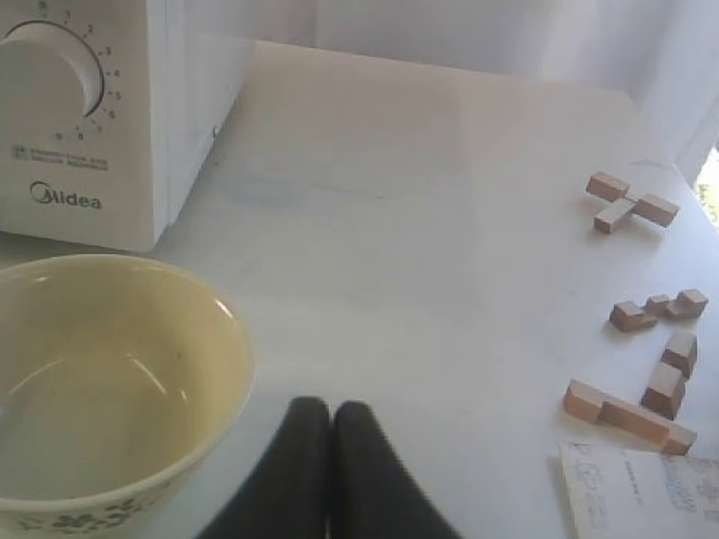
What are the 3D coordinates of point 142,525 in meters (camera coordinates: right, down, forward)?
(-0.083, 0.098, 0.275)

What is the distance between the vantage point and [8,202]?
368mm

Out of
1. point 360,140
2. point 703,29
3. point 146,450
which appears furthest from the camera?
point 703,29

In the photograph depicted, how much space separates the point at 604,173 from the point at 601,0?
0.938ft

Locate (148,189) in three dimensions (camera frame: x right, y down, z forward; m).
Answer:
(-0.107, -0.041, 0.362)

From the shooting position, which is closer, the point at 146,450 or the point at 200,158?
the point at 146,450

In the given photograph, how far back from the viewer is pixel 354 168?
52.4 centimetres

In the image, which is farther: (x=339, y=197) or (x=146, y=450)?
(x=339, y=197)

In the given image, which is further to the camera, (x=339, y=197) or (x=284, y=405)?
(x=339, y=197)

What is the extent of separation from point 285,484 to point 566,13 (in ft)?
2.414

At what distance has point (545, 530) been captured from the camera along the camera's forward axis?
0.977 ft

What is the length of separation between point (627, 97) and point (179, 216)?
0.475 m

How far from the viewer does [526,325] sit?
404 millimetres

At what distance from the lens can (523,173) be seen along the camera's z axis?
550mm

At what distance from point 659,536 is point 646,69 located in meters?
0.580

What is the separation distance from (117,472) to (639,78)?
0.671m

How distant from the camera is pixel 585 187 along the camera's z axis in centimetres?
54.5

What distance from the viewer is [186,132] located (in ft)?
1.357

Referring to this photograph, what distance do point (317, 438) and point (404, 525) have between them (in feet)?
0.074

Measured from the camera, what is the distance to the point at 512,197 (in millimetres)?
519

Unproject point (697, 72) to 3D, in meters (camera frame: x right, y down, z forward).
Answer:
(0.342, -0.200, 0.749)

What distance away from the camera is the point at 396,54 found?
0.768 metres

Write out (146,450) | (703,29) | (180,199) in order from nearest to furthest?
(146,450)
(180,199)
(703,29)
